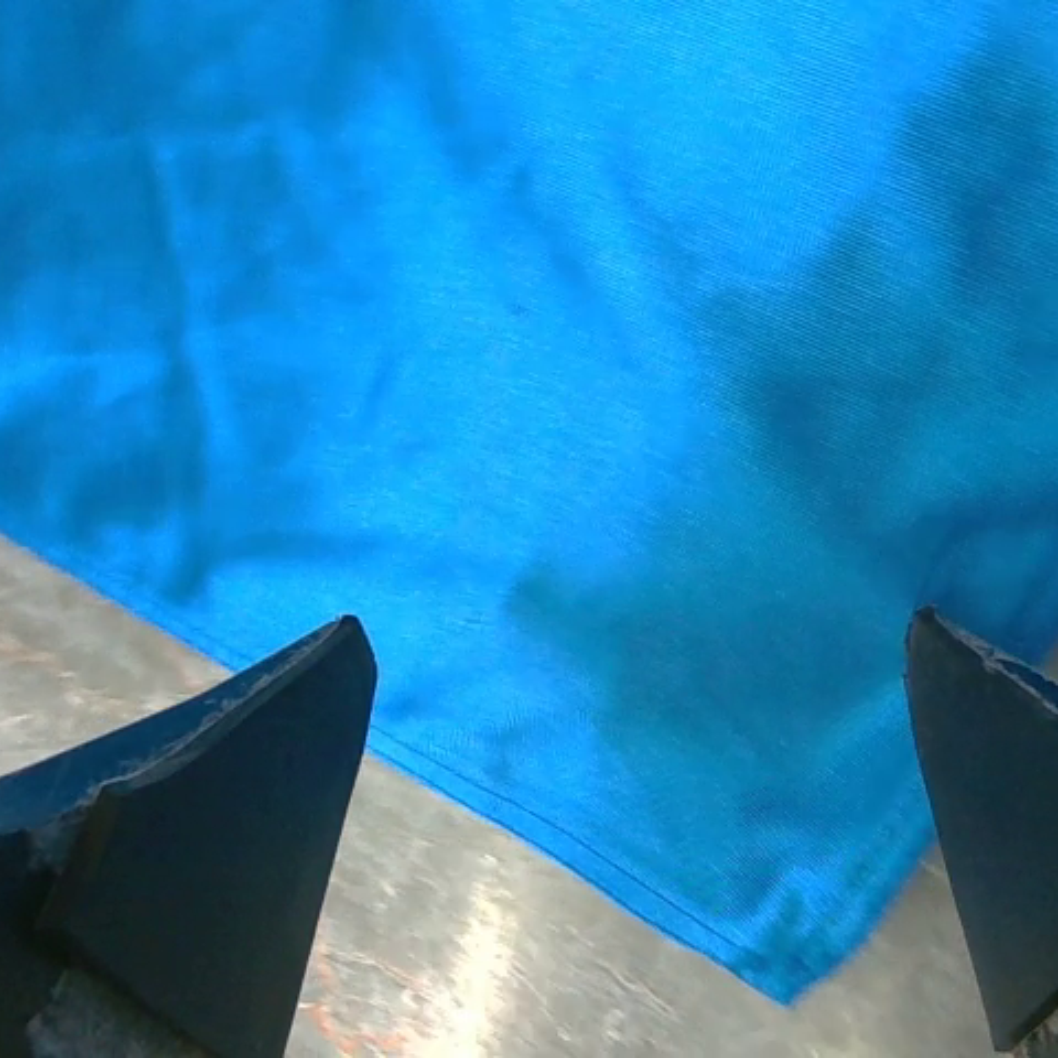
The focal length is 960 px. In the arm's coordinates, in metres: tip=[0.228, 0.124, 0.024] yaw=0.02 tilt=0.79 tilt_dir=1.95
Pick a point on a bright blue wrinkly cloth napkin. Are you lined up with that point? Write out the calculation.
Bright blue wrinkly cloth napkin: at (609, 336)
Spot straight below the gripper: (676, 610)
Gap right in the picture ≈ -0.012 m
Gap up in the picture ≈ 0.047 m
Picture right, in the arm's axes = (cos(yaw), sin(yaw)) = (cos(0.02), sin(0.02)) = (1.000, 0.020)
Picture up, in the arm's axes = (-sin(yaw), cos(yaw)) = (-0.020, 1.000)
Move = gap right × picture right + gap up × picture up = -0.012 × (1.000, 0.020) + 0.047 × (-0.020, 1.000) = (-0.013, 0.047) m
Target = tip + move = (0.228, 0.124) + (-0.013, 0.047) = (0.215, 0.171) m
Length of the move = √((-0.013)² + 0.047²) = 0.049 m
Lined up (within 0.02 m)? 0.049 ≥ 0.02, so no
